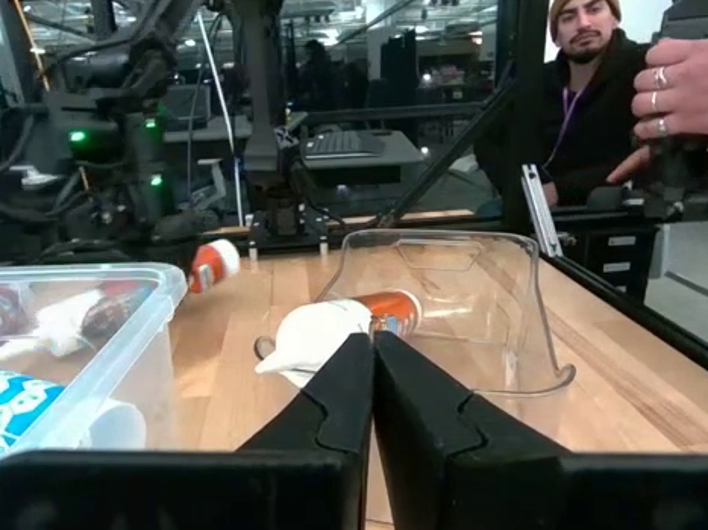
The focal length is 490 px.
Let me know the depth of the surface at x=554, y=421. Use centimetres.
36.1 centimetres or so.

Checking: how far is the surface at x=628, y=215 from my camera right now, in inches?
It's roughly 30.0 inches from the lens.

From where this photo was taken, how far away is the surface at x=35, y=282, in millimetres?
276 millimetres.

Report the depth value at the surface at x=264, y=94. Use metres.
Somewhere near 0.659 metres.

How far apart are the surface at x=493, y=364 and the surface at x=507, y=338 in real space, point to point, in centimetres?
~5.2 centimetres

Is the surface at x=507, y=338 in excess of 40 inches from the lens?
No

